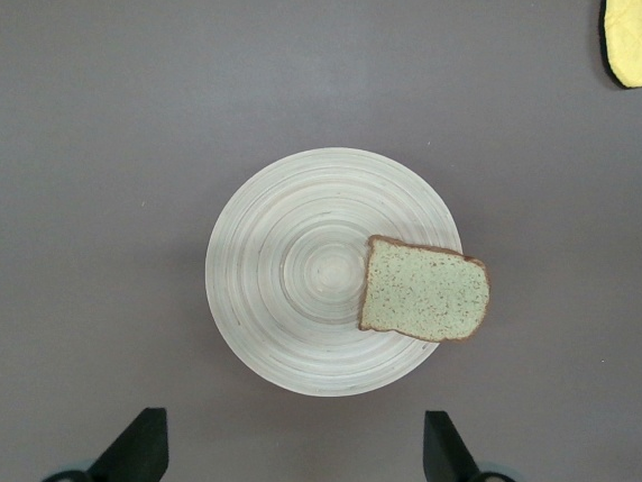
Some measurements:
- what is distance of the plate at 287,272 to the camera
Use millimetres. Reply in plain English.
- The distance from the camera to the plate at 287,272 is 527 mm.
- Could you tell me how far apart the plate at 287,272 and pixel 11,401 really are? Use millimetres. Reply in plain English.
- The plate at 287,272 and pixel 11,401 sit about 394 mm from each other.
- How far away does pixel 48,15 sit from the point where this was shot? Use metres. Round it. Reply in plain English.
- The camera sees pixel 48,15 at a depth of 0.47 m.
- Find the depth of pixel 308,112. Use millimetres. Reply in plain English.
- Measured from the camera, pixel 308,112 is 502 mm away.
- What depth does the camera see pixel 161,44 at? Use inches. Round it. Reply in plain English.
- The estimated depth of pixel 161,44 from the camera is 19 in.
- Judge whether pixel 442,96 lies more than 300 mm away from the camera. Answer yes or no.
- yes
